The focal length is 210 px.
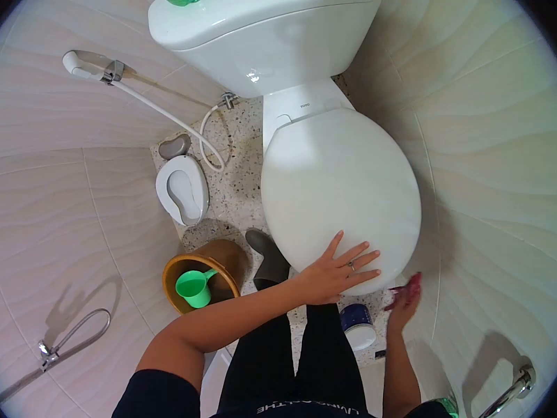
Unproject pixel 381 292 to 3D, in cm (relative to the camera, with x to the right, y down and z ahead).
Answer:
(56.7, 44.7, 101.2)

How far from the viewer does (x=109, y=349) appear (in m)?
0.448

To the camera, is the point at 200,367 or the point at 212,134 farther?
the point at 212,134

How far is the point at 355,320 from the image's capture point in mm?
898

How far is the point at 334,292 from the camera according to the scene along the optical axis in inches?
13.96

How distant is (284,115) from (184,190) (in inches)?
26.05

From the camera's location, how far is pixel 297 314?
106.4cm

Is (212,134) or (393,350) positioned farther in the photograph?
(212,134)

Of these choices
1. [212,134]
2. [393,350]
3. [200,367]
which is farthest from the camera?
[212,134]

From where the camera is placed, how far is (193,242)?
1064 mm

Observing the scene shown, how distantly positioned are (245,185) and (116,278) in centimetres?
69.1

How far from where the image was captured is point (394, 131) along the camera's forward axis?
55.6 cm

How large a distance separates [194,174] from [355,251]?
833 millimetres

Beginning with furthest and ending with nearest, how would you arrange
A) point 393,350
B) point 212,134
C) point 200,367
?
point 212,134, point 393,350, point 200,367

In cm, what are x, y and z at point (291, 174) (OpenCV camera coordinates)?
(2.8, -7.7, 47.4)

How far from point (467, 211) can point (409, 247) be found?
0.153 m

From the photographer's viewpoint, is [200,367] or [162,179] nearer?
[200,367]

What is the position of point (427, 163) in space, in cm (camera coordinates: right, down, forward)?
(36.7, -11.4, 42.4)

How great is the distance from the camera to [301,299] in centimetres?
34.5

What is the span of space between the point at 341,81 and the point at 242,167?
0.615m

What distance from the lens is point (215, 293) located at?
2.955 feet

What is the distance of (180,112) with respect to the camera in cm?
77.1

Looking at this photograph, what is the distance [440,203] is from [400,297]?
258mm
